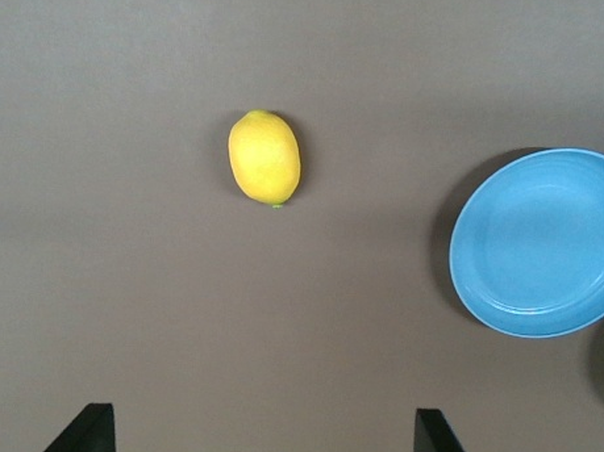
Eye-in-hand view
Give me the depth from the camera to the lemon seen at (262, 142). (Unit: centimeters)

43.8

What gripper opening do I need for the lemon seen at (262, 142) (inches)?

2.4

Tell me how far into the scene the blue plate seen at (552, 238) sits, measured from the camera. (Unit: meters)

0.517

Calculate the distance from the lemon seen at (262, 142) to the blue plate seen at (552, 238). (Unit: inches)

12.2

